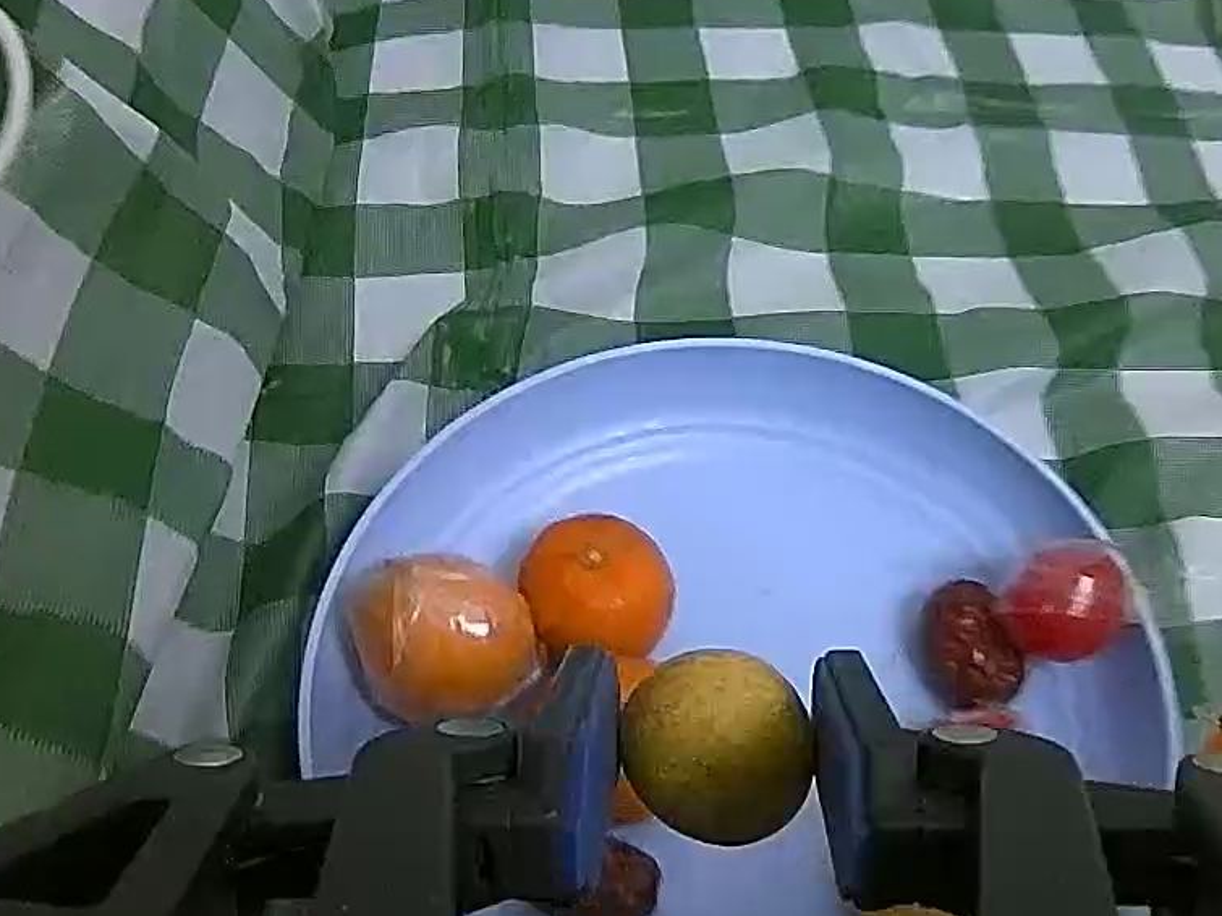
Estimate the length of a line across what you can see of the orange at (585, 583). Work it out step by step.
Actual size ≈ 3.6 cm
Opposite edges: (518, 579), (673, 589)
Size in the image = √((673 − 518)² + (589 − 579)²) = 155 px
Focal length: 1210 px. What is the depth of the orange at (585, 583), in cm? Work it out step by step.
Distance from the camera = focal length × actual size / size in the image = 1210 × 3.6 / 155 = 28.1 cm
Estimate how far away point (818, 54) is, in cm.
43.6
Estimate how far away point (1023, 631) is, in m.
0.28
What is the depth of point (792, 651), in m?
0.29
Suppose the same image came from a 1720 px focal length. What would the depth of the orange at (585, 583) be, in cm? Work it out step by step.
Distance from the camera = focal length × actual size / size in the image = 1720 × 3.6 / 155 = 39.9 cm
